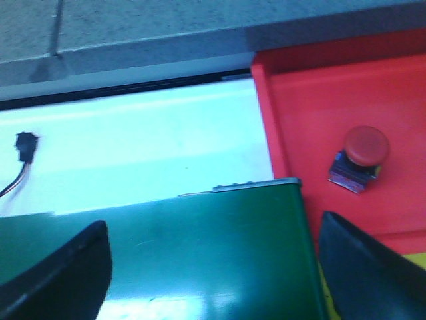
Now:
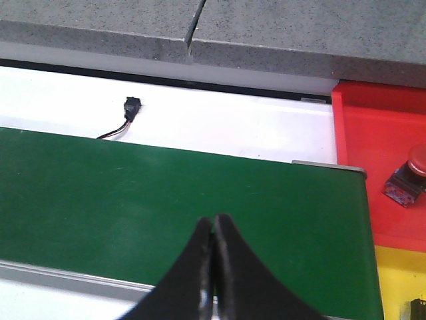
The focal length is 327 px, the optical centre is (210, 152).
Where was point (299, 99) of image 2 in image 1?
[220, 79]
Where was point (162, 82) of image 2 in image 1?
[55, 100]
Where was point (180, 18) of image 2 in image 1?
[39, 22]
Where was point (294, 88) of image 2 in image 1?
[209, 69]
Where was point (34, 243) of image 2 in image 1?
out of view
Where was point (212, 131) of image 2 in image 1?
[124, 151]
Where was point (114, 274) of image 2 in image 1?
out of view
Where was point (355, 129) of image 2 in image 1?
[288, 103]
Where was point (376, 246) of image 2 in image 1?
hidden
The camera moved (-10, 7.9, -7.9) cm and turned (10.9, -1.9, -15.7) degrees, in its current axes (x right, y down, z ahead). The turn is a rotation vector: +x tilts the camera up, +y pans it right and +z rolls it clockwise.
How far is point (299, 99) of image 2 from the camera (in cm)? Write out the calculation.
Match in image 1: (220, 79)
Lens distortion: small
With the camera's turn undone = (220, 79) rotated by (-10.9, 1.9, 15.7) degrees = (241, 148)
Parallax in x = 241 − 299 = -58 px
Pixels from centre = 241 − 210 = 31 px
Depth = (focal length × move right − pixels from centre × move ahead) ÷ parallax = (327 × (-10) − 31 × (-7.9)) ÷ (-58) = (-3270 − (-244.9)) ÷ (-58) = -3025.1 ÷ (-58) = 52.2 cm
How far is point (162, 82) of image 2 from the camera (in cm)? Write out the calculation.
Match in image 1: (55, 100)
Lens distortion: small
With the camera's turn undone = (55, 100) rotated by (-10.9, 1.9, 15.7) degrees = (82, 125)
Parallax in x = 82 − 162 = -80 px
Pixels from centre = 82 − 210 = -128 px
Depth = (focal length × move right − pixels from centre × move ahead) ÷ parallax = (327 × (-10) − (-128) × (-7.9)) ÷ (-80) = (-3270 − 1011.2) ÷ (-80) = -4281.2 ÷ (-80) = 53.5 cm
